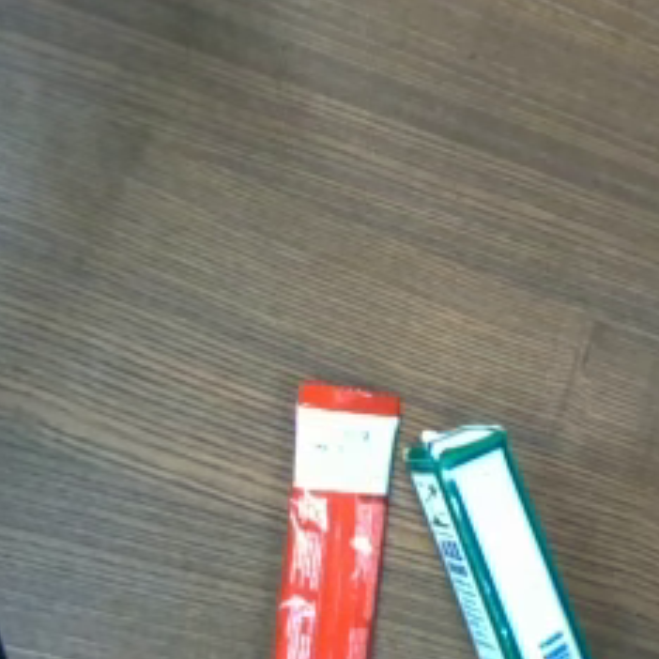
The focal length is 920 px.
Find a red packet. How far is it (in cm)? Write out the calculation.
Position in the image: (347, 418)
Endpoints: (281, 597), (373, 606)
Size in pixels = √((373 − 281)² + (606 − 597)²) = 92 px
True size ≈ 2.8 cm
Distance = focal length × true size / size in pixels = 920 × 2.8 / 92 = 28.0 cm
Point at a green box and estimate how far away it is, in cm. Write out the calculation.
Position in the image: (466, 474)
Endpoints: (461, 605), (553, 569)
Size in pixels = √((553 − 461)² + (605 − 569)²) = 99 px
True size ≈ 3.1 cm
Distance = focal length × true size / size in pixels = 920 × 3.1 / 99 = 28.8 cm
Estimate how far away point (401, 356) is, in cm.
30.5
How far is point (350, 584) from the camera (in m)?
0.280
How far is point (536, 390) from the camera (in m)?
0.316
